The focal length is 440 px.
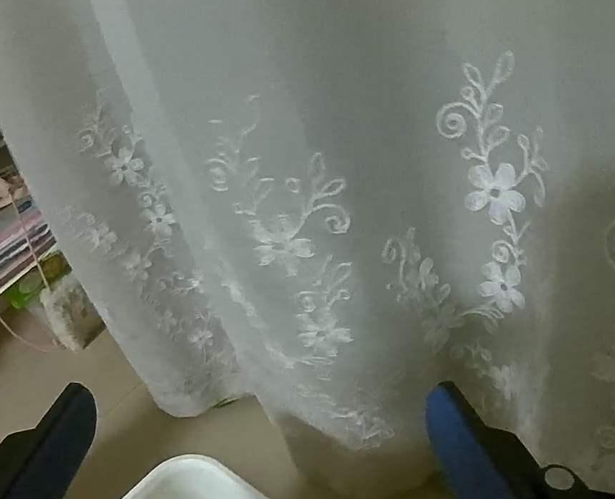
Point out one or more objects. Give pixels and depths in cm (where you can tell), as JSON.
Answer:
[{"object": "white square bin", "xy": [150, 497], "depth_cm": 30.7}, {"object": "white lace curtain", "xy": [371, 126]}]

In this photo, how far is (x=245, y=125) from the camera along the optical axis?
206 millimetres

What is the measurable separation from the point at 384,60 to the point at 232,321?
0.249 metres

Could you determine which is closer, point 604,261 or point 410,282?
point 604,261

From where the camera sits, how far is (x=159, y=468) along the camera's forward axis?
31.7cm

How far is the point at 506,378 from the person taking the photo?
1.042 feet

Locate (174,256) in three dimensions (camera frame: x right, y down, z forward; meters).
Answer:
(-0.152, 0.008, 0.488)

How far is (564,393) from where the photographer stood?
0.174 meters

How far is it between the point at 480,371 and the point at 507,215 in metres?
0.159

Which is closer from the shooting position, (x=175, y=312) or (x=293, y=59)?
(x=293, y=59)

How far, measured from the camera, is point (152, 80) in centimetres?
25.6

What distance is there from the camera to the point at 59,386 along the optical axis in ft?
2.605

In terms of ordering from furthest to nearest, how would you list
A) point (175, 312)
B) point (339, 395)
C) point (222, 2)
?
1. point (175, 312)
2. point (339, 395)
3. point (222, 2)

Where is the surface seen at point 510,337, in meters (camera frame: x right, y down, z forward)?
(0.149, 0.062, 0.292)

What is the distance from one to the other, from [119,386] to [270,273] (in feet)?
2.123

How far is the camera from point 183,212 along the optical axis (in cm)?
31.1

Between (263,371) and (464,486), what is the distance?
1.042 feet

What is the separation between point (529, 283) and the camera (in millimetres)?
248
